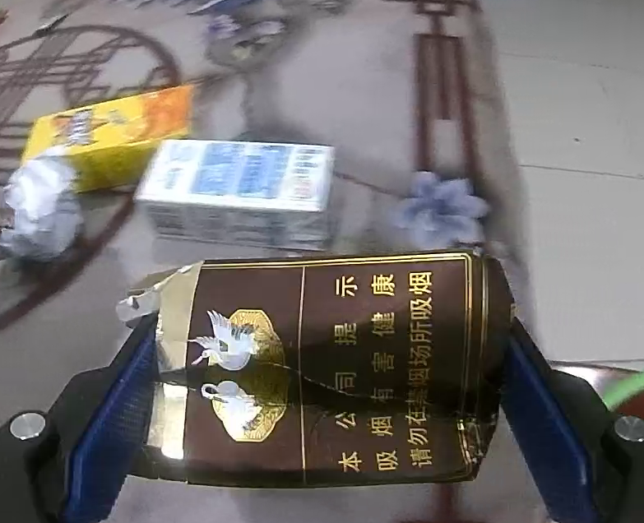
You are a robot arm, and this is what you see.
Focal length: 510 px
yellow box pixel:
(115, 136)
closer to viewer the spot at pixel (507, 437) vs the spot at pixel (431, 409):
spot at pixel (431, 409)
white-and-blue box (x, y):
(247, 186)
farther one between the flattened brown carton at (329, 375) and the spot at pixel (490, 89):
spot at pixel (490, 89)
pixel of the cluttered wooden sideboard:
Not in the image
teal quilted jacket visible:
No
nearest to cam (the spot at pixel (2, 174)|the white paper ball):
white paper ball
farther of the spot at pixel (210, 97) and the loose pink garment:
No loose pink garment visible
